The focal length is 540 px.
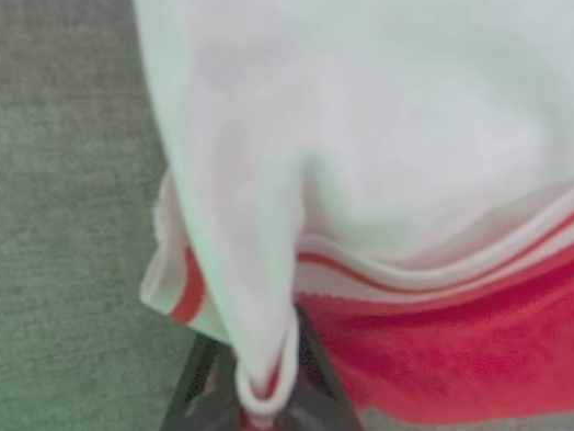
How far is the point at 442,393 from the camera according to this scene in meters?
0.102

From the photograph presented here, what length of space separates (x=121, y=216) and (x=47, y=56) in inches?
1.10

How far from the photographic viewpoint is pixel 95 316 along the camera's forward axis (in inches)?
3.33

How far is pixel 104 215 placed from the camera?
0.278 feet

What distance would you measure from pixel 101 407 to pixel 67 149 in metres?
0.042

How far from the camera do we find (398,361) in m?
0.100

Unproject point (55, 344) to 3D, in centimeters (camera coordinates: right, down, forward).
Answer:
(-3.8, 2.1, 8.4)

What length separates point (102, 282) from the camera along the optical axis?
0.085 meters

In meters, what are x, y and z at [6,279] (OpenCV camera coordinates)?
(-0.045, 0.010, 0.082)

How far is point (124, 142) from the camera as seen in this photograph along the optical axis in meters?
0.085

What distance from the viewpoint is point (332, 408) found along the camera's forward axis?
73mm

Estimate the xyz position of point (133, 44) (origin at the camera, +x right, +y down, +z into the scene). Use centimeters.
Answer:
(-2.5, -2.8, 8.5)

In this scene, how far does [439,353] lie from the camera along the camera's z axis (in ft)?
0.333

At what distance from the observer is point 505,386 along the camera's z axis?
0.344ft
